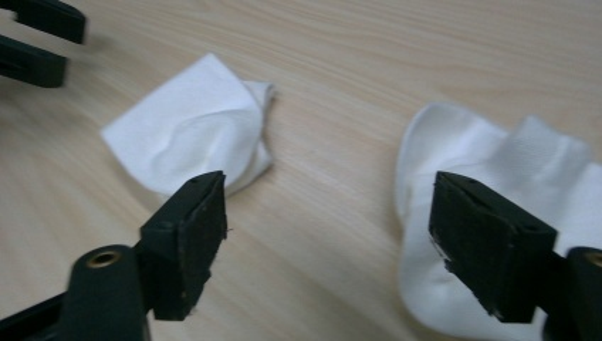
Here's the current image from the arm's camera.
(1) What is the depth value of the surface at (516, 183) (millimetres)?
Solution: 121 millimetres
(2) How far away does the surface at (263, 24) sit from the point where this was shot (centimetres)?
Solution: 24.0 centimetres
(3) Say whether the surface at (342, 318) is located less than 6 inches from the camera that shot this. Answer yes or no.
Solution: yes
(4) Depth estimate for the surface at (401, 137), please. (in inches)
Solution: 6.7 inches
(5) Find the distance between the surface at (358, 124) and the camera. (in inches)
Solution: 7.0 inches
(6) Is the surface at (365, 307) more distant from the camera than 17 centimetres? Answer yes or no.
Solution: no
